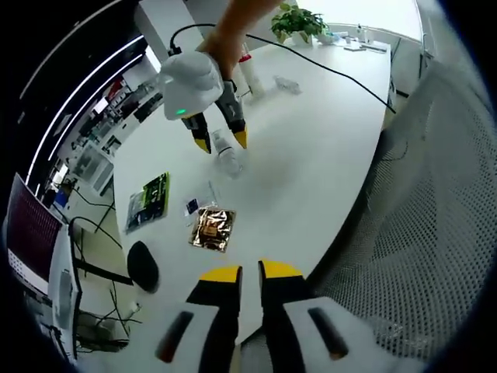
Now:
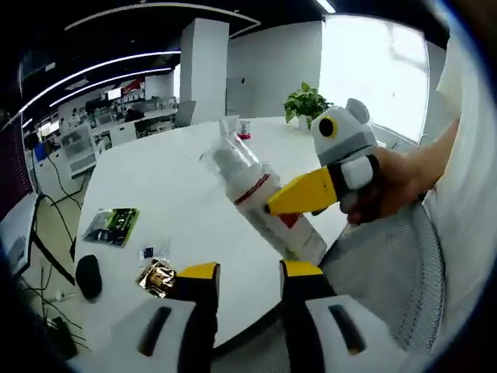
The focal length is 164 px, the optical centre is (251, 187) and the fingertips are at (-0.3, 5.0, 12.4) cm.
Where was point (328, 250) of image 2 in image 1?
[376, 148]
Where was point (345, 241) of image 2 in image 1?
[390, 129]
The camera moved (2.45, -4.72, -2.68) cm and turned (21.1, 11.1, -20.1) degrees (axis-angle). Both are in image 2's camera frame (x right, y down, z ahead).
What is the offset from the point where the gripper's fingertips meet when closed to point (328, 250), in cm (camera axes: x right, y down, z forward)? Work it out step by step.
Same point in image 1: (376, 148)
Lens distortion: too large to triangulate
Estimated depth ≈ 29.2 cm
Right of the camera ≈ 15.8 cm
Down from the camera ≈ 13.0 cm
Offset = (right, down, depth) - fingertips = (15.8, 13.0, 29.2) - (-0.3, 5.0, 12.4) = (16.1, 8.0, 16.8) cm
Would closing now pinch that exact spot? no
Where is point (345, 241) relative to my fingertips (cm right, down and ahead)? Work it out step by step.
Same point in image 1: (390, 129)
Lens distortion: too large to triangulate
Estimated depth ≈ 29.0 cm
Right of the camera ≈ 19.9 cm
Down from the camera ≈ 11.4 cm
Offset = (right, down, depth) - fingertips = (19.9, 11.4, 29.0) - (-0.3, 5.0, 12.4) = (20.2, 6.4, 16.6) cm
Would closing now pinch that exact spot? no
